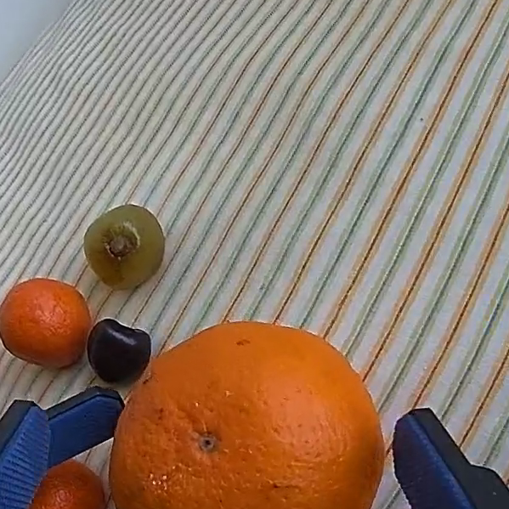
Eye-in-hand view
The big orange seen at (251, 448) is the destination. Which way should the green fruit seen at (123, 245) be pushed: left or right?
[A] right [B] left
[A]
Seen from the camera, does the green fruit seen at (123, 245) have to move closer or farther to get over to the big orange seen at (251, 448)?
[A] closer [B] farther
[A]
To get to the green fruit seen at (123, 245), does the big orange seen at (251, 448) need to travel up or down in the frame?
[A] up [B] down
[A]
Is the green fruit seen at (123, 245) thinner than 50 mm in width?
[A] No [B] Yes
[B]
